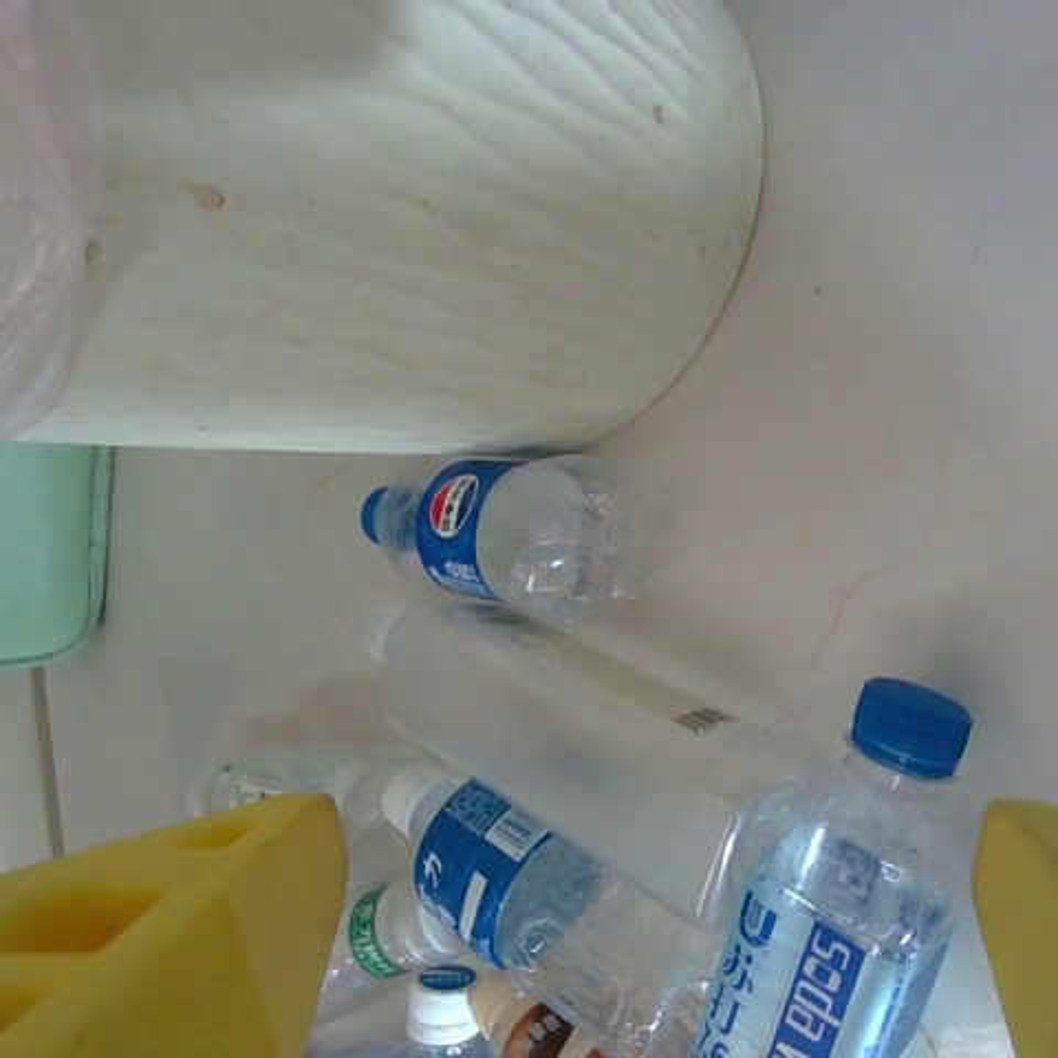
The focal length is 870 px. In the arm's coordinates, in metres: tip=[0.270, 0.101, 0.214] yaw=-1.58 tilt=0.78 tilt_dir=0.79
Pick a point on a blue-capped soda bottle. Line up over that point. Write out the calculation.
Blue-capped soda bottle: at (851, 902)
Going straight down, the gripper lands at: (1052, 667)
Error right in the image ≈ -0.044 m
Error up in the image ≈ -0.064 m
Image right, in the arm's axes = (cos(yaw), sin(yaw)) = (cos(-1.58), sin(-1.58)) = (-0.009, -1.000)
Image up, in the arm's axes = (-sin(yaw), cos(yaw)) = (1.000, -0.009)
Move = error right × image right + error up × image up = -0.044 × (-0.009, -1.000) + (-0.064) × (1.000, -0.009) = (-0.064, 0.045) m
New position = tip + move = (0.270, 0.101) + (-0.064, 0.045) = (0.206, 0.146) m
Distance to move = √((-0.064)² + 0.045²) = 0.078 m
Lined up to begin with (within 0.02 m)? 0.078 ≥ 0.02, so no
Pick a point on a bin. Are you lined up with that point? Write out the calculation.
Bin: at (433, 243)
Going straight down, the gripper lands at: (1052, 667)
Error right in the image ≈ -0.114 m
Error up in the image ≈ 0.110 m
Image right, in the arm's axes = (cos(yaw), sin(yaw)) = (cos(-1.58), sin(-1.58)) = (-0.009, -1.000)
Image up, in the arm's axes = (-sin(yaw), cos(yaw)) = (1.000, -0.009)
Move = error right × image right + error up × image up = -0.114 × (-0.009, -1.000) + 0.110 × (1.000, -0.009) = (0.111, 0.113) m
New position = tip + move = (0.270, 0.101) + (0.111, 0.113) = (0.381, 0.214) m
Distance to move = √(0.111² + 0.113²) = 0.158 m
Lined up (within 0.02 m)? 0.158 ≥ 0.02, so no
